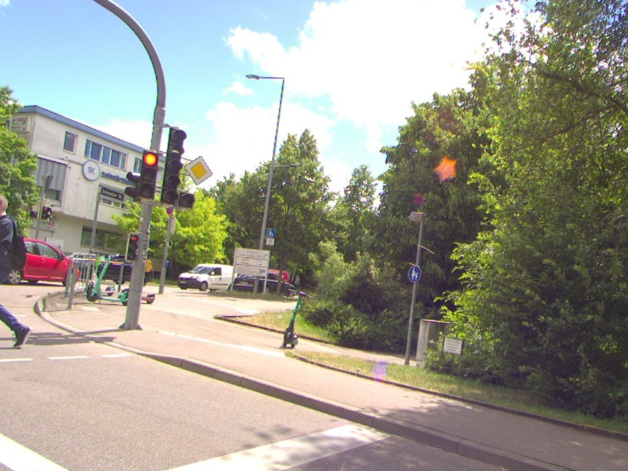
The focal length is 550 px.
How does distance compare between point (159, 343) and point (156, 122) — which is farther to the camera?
point (156, 122)

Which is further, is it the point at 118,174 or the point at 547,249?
the point at 118,174

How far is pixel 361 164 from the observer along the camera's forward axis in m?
37.0

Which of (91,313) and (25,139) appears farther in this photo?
(25,139)

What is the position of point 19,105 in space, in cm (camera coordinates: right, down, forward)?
(-1732, -734, 3644)

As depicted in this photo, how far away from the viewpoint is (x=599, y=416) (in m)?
7.63

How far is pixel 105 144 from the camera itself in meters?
46.8

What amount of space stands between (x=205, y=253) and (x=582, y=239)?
42.0 metres

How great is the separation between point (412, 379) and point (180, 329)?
197 inches

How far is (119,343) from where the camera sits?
9.05 m

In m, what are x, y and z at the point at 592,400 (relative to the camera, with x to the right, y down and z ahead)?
(4.06, 2.31, 7.43)

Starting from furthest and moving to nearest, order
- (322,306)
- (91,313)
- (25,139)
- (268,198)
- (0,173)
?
1. (25,139)
2. (0,173)
3. (268,198)
4. (322,306)
5. (91,313)

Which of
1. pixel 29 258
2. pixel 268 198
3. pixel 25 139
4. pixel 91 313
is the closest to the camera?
pixel 29 258

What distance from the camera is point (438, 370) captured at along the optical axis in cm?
1228

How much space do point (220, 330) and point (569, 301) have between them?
8.72m

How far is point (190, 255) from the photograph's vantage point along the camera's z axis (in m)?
47.6

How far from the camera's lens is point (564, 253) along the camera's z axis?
7.98 metres

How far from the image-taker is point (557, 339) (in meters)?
7.64

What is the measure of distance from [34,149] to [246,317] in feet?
100

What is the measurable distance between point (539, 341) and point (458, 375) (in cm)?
408

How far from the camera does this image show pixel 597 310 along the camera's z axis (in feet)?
26.6

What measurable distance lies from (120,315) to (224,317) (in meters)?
4.71

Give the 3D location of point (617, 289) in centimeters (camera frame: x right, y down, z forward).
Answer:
(431, 71, 729)
